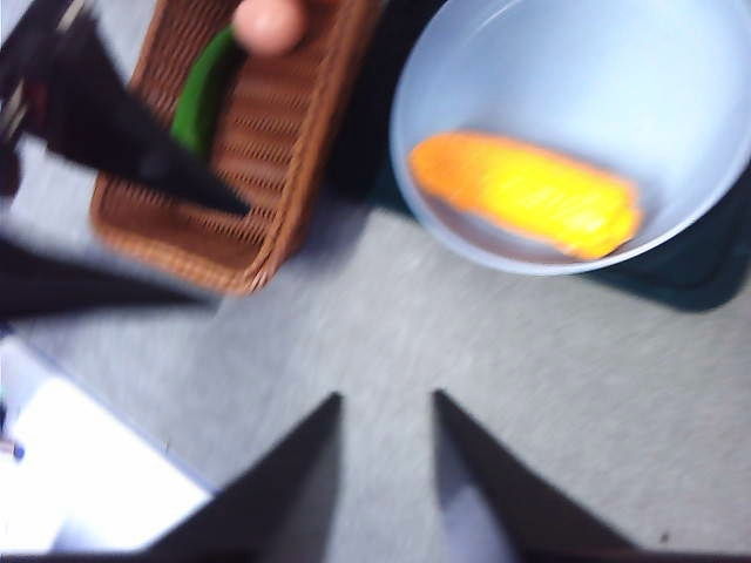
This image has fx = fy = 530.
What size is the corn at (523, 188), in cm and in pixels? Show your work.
True size: about 13.2 cm
Edges: (415, 148), (636, 231)
Apparent size = sqrt((636 - 415)^2 + (231 - 148)^2) = 236 px
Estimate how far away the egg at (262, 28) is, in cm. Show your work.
True size: about 5.4 cm
Edges: (234, 28), (305, 28)
Apparent size = 305 - 234 = 71 px
Depth = focal length * true size / apparent size = 530 * 5.4 / 71 = 40.3 cm
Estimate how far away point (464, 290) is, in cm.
33.4
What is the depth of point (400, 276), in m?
0.355
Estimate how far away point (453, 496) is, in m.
0.095
